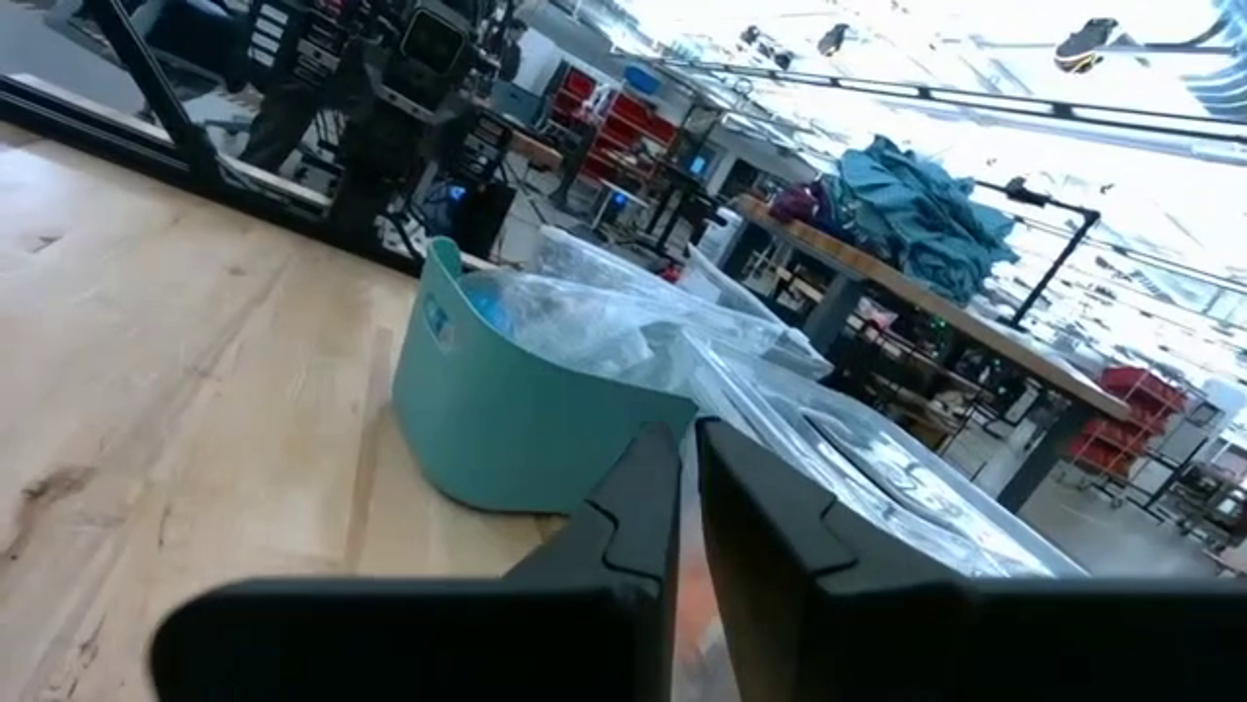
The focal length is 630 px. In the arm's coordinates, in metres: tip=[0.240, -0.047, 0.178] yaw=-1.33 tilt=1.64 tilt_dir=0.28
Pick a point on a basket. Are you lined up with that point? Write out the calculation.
Basket: pixel (519, 422)
Spot straight below the gripper: below the picture
Error right in the picture ≈ -0.014 m
Error up in the picture ≈ 0.249 m
Picture right, in the arm's axes = (cos(yaw), sin(yaw)) = (cos(-1.33), sin(-1.33)) = (0.238, -0.971)
Picture up, in the arm's axes = (-sin(yaw), cos(yaw)) = (0.971, 0.238)
Move = error right × picture right + error up × picture up = -0.014 × (0.238, -0.971) + 0.249 × (0.971, 0.238) = (0.238, 0.073) m
Goal = tip + move = (0.240, -0.047) + (0.238, 0.073) = (0.478, 0.026) m
Distance to move = √(0.238² + 0.073²) = 0.249 m
Lined up (within 0.02 m)? 0.249 ≥ 0.02, so no
